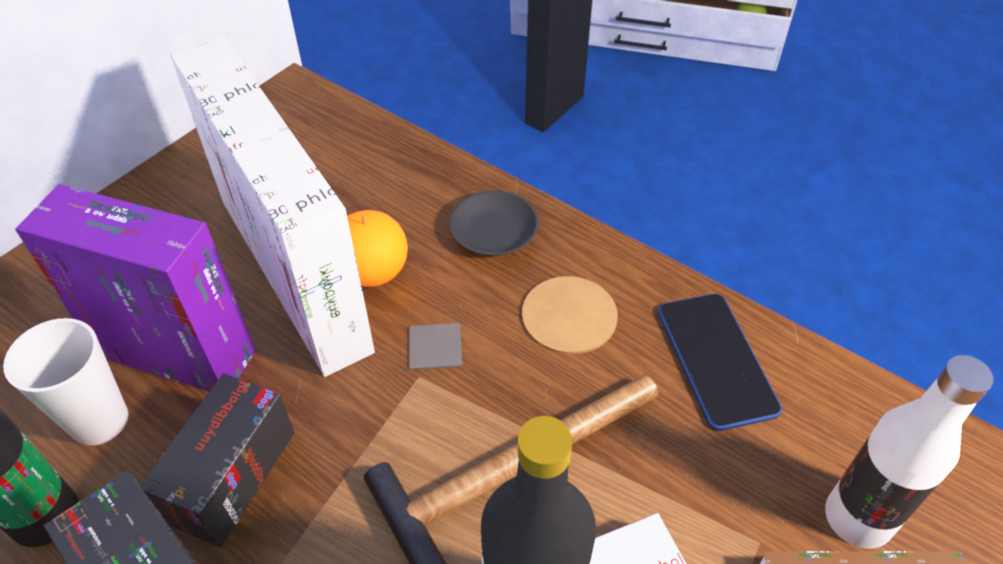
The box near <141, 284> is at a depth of 71.7 cm.
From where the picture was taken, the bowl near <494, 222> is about 98.0 cm away.
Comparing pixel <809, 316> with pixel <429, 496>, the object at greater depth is pixel <809, 316>.
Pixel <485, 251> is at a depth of 94.8 cm.
